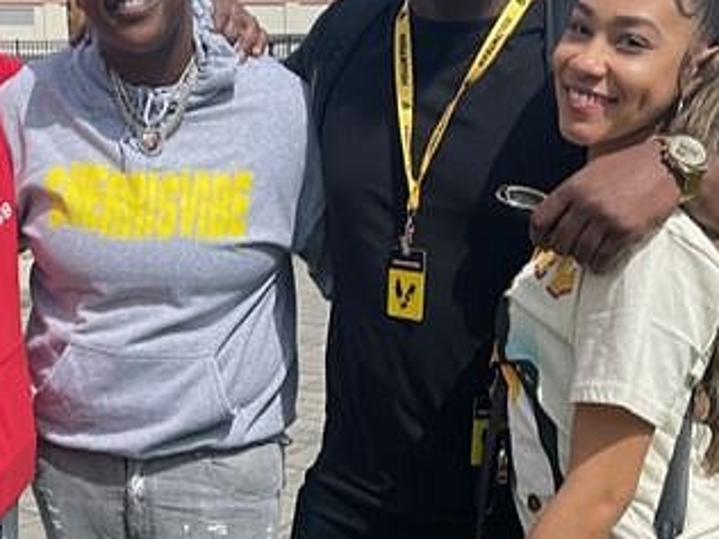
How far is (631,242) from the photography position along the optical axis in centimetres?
171

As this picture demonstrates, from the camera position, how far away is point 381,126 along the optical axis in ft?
7.81

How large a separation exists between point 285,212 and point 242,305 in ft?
0.68

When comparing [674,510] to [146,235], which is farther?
[146,235]

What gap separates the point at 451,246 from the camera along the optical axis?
2292mm

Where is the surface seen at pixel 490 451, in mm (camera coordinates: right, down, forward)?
(226, 317, 2045)

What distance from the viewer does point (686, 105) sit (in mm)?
1860

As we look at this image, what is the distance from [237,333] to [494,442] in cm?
58

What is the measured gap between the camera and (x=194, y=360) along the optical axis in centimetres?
225

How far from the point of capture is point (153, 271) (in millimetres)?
2208

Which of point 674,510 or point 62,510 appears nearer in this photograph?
point 674,510

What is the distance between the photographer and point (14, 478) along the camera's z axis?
2169 mm

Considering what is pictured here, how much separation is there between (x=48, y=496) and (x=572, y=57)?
1.35m

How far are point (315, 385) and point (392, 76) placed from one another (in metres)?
5.36

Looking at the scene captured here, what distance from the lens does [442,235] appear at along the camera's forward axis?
2.29 meters

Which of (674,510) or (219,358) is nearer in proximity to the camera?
(674,510)

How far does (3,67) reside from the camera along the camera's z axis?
242cm

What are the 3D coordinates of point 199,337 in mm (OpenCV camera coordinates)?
(-315, 134, 2259)

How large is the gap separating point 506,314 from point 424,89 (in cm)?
58

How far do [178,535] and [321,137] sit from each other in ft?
2.86

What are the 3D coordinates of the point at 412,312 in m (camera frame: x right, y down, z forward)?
(0.10, 0.09, 2.32)
